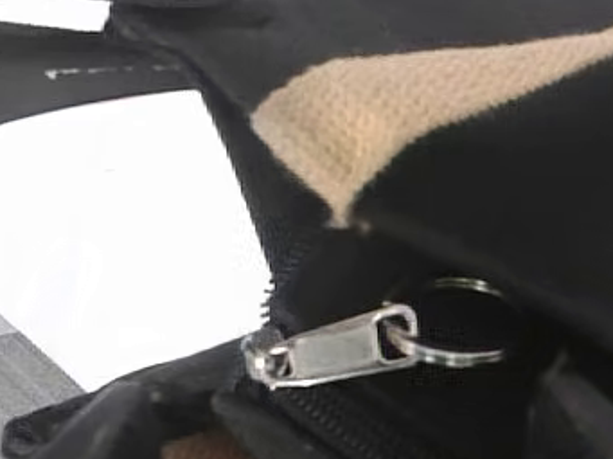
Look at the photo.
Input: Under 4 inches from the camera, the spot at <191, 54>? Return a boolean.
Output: False
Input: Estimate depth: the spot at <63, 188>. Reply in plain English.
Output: 18.9 inches, roughly.
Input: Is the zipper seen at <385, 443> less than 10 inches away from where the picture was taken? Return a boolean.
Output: True
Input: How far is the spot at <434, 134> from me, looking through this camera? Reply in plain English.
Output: Maybe 5.6 inches.
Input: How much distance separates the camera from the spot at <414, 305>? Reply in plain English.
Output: It's 5.5 inches away.
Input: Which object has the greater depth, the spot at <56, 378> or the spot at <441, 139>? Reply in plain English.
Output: Probably the spot at <56, 378>.
